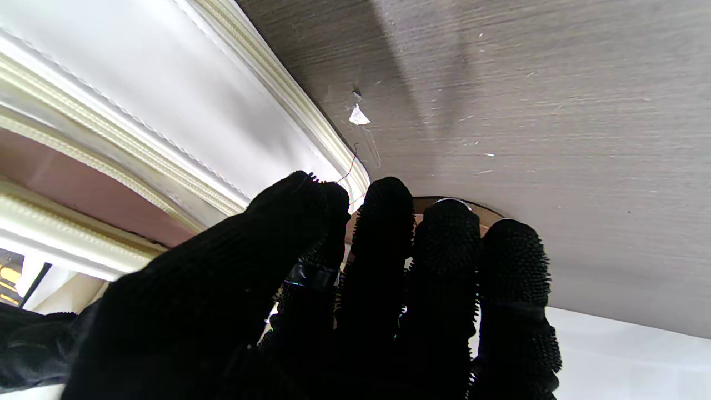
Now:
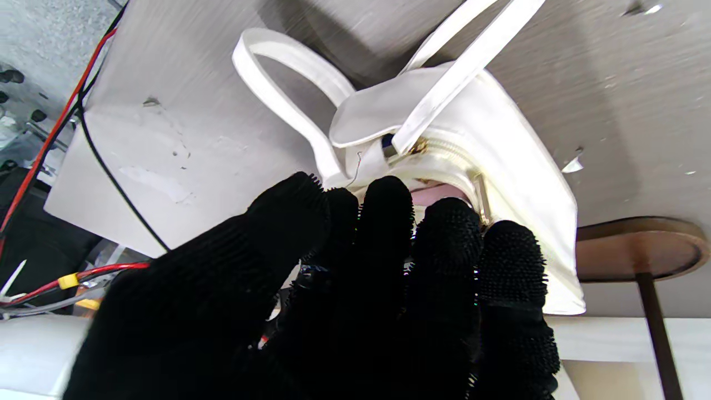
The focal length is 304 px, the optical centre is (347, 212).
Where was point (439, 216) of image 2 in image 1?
on the gripper
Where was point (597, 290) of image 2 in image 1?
hidden
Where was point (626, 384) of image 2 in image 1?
hidden
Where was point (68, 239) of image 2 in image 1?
out of view
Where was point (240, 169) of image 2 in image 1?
out of view
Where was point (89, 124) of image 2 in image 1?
out of view
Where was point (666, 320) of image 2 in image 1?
hidden
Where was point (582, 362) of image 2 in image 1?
hidden
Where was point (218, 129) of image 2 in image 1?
out of view
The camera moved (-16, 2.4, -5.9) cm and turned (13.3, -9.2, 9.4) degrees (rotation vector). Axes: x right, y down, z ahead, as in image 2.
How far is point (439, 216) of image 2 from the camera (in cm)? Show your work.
Same point in image 1: it moves with the camera, so can't triangulate
Depth ≈ 9.6 cm
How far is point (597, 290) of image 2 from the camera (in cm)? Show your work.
Same point in image 1: hidden, so can't triangulate
Depth ≈ 42.9 cm
